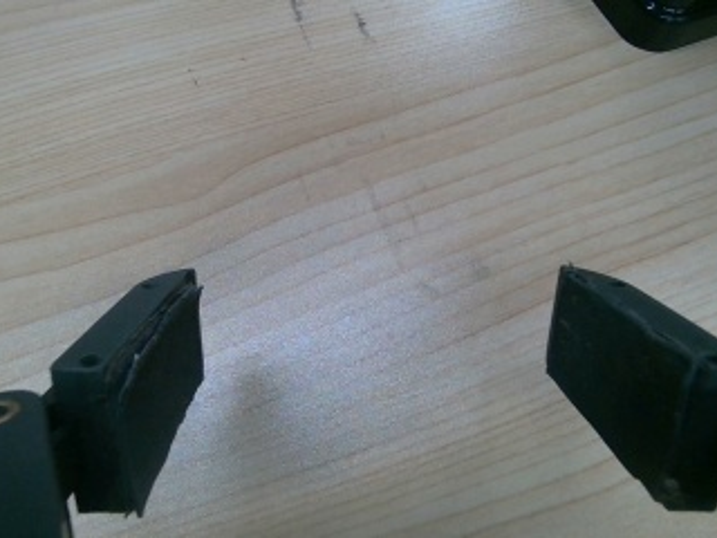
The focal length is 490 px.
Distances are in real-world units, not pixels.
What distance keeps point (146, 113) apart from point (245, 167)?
4.1cm

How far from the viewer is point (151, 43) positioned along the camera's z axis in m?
0.172

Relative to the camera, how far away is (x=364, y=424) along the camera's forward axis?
0.414ft

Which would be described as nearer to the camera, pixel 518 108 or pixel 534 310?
pixel 534 310

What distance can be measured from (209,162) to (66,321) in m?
0.064

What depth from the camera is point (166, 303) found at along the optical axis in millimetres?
80

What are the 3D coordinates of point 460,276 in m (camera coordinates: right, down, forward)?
(0.029, 0.002, 0.143)

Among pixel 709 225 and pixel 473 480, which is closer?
pixel 473 480

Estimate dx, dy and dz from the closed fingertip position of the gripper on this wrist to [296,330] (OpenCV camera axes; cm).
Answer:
(-1.9, 1.0, 2.1)

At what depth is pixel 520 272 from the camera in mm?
144

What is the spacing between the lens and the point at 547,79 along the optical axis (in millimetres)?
171

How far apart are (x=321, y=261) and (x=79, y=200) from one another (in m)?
0.079

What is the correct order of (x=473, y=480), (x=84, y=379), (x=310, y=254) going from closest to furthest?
(x=84, y=379) < (x=473, y=480) < (x=310, y=254)

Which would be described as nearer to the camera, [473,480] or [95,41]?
[473,480]

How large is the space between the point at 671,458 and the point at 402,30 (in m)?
0.158

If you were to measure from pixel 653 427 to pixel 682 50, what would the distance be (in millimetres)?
159

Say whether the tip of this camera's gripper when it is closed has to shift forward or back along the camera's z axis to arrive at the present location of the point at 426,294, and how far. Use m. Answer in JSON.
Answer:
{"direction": "forward", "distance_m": 0.026}

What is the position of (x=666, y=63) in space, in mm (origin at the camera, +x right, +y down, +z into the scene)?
(106, -71, 175)

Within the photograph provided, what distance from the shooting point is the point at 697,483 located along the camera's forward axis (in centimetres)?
7.3

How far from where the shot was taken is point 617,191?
0.509ft

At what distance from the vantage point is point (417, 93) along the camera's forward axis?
0.549 feet

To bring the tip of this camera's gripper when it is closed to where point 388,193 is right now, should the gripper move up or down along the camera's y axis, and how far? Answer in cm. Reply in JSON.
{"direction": "up", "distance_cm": 3.1}

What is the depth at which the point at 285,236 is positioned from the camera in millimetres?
145

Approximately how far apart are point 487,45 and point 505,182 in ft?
0.186

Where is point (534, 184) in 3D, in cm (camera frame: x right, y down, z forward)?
(5.4, -2.6, 15.5)

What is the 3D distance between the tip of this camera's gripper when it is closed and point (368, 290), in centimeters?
2.6

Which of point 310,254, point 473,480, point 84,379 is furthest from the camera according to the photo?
point 310,254
